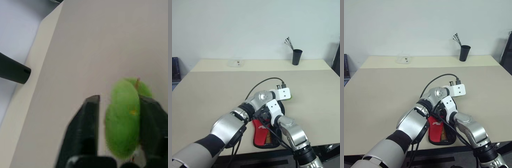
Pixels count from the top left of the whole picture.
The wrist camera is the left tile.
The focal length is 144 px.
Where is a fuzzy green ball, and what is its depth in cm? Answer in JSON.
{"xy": [123, 119], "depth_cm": 8.4}
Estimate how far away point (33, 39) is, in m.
0.71
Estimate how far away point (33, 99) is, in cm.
41.8
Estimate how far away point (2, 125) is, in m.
0.52
